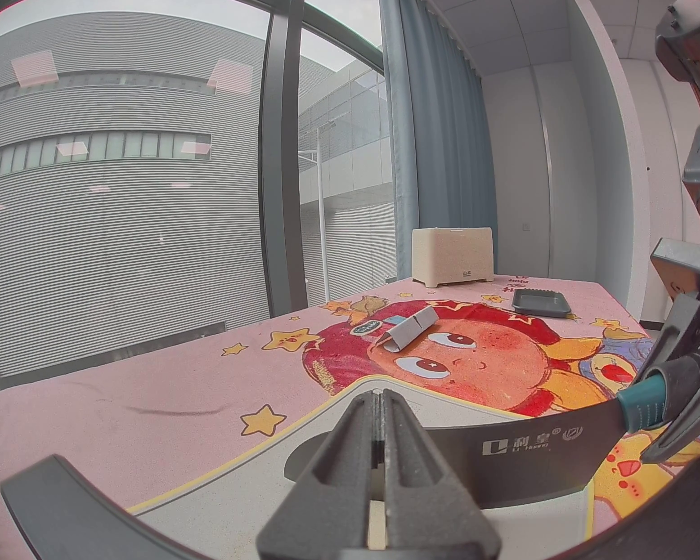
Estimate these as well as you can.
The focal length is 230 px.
> The spot at column 480, row 118 is how far from the camera?
1) 1248 millimetres
2) 1884 millimetres
2)
> What's the distance from my viewpoint to the spot at column 494, row 384?
1) 125 millimetres
2) 185 millimetres
2)
> I want to know how far the spot at column 455, row 127 is from the camera.
1) 11026 millimetres
2) 2798 millimetres
3) 5554 millimetres
4) 1409 millimetres
4)
> What depth would a depth sensor at the camera report for the spot at column 256, row 410?
1) 113 millimetres
2) 181 millimetres
3) 71 millimetres
4) 289 millimetres
2)
> What's the depth to the spot at column 391, row 313?
1) 228 millimetres
2) 418 millimetres
2)
